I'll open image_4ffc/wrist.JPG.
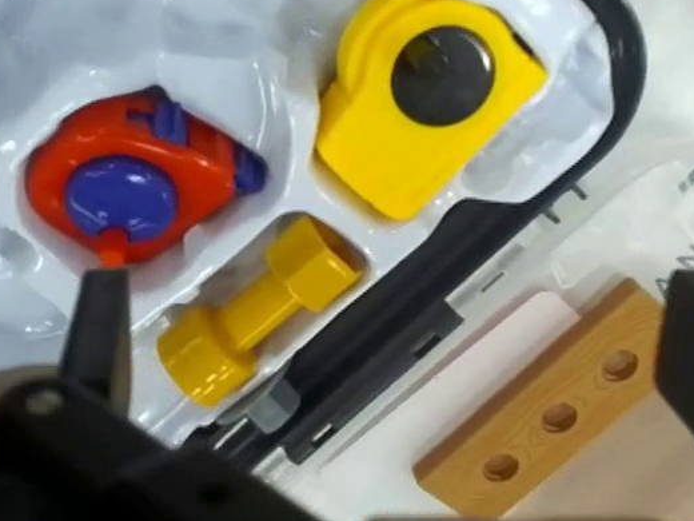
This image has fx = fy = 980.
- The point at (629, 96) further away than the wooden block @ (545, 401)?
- No
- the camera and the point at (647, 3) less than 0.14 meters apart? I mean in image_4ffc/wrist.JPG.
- No
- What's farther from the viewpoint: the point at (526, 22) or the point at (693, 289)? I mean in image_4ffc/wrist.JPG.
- The point at (526, 22).
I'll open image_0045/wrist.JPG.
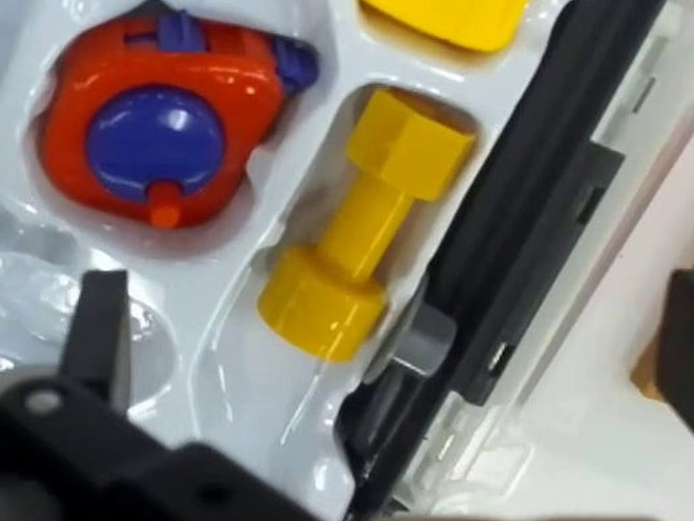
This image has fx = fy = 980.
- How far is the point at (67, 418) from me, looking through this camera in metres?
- Approximately 0.111 meters.
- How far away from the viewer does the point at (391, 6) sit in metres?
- 0.218 meters.
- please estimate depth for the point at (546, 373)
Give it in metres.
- I'd estimate 0.312 meters.
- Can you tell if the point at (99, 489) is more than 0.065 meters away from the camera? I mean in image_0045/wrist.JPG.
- Yes
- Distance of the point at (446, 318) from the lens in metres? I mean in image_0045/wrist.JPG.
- The point at (446, 318) sits about 0.256 meters away.
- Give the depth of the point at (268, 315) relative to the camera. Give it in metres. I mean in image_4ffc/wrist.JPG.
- I'd say 0.299 meters.
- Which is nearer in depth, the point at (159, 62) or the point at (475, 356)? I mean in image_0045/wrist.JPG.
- The point at (159, 62) is nearer the lens.
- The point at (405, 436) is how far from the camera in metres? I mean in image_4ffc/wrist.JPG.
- Estimated at 0.387 meters.
